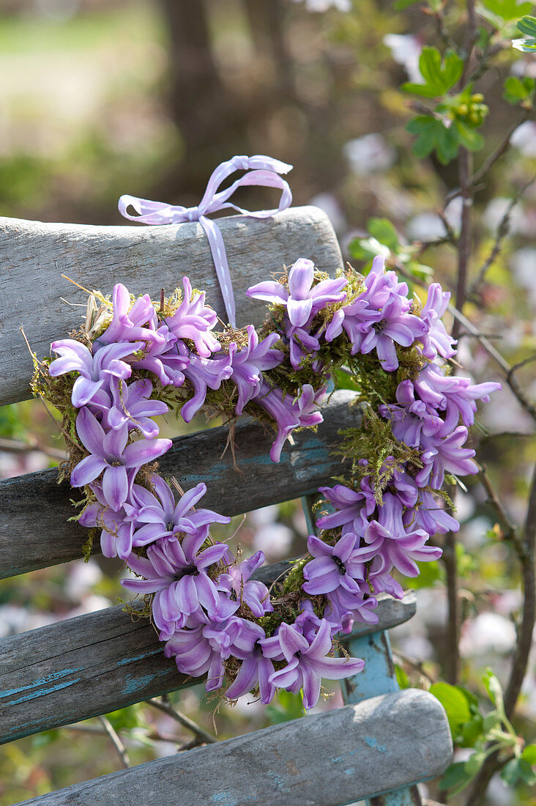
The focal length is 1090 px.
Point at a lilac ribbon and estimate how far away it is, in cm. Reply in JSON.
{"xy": [214, 203], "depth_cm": 49.3}
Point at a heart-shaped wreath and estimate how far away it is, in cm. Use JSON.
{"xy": [287, 399], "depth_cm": 46.0}
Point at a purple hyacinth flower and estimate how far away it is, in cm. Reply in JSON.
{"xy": [177, 579], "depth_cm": 43.5}
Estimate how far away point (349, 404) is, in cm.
51.2
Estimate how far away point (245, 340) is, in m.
0.451
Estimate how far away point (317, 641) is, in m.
0.437
